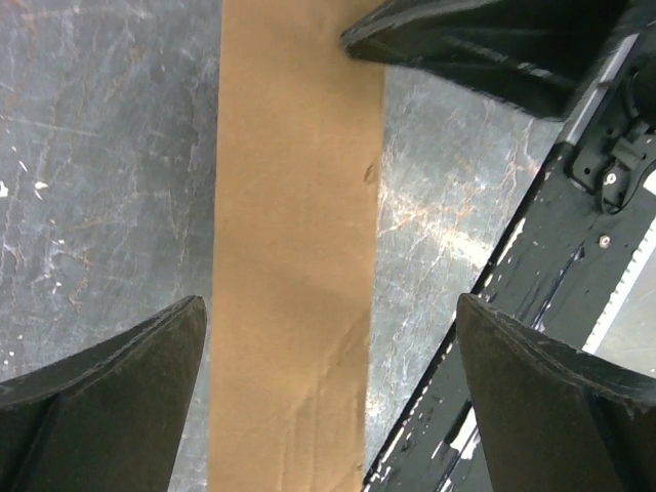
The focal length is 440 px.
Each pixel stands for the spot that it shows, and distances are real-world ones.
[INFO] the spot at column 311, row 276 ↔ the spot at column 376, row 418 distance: 250 mm
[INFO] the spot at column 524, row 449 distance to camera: 94 mm
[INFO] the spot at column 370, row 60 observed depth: 155 mm
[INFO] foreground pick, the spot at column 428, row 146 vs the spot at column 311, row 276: The spot at column 311, row 276
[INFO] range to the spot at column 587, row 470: 70 mm
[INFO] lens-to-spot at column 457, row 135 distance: 363 mm
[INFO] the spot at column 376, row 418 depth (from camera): 371 mm
